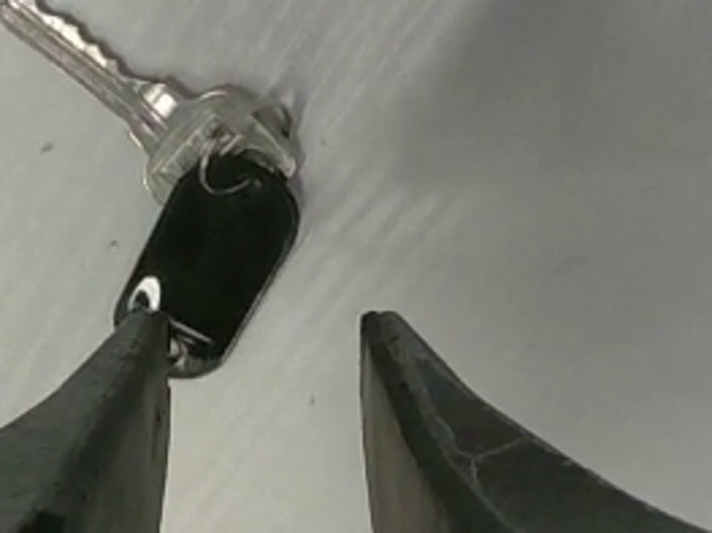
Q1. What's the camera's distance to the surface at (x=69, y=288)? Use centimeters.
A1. ~18.8 centimetres.

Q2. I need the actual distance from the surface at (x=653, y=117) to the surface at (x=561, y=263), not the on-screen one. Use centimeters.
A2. ~2.8 centimetres.

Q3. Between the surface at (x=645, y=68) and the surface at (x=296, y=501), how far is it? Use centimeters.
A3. ~10.5 centimetres.

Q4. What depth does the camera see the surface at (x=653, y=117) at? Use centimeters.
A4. ~16.2 centimetres.

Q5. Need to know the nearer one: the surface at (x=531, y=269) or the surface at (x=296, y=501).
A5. The surface at (x=531, y=269).

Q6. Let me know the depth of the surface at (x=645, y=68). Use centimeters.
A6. ~15.8 centimetres.

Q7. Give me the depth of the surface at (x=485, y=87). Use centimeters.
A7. ~16.2 centimetres.

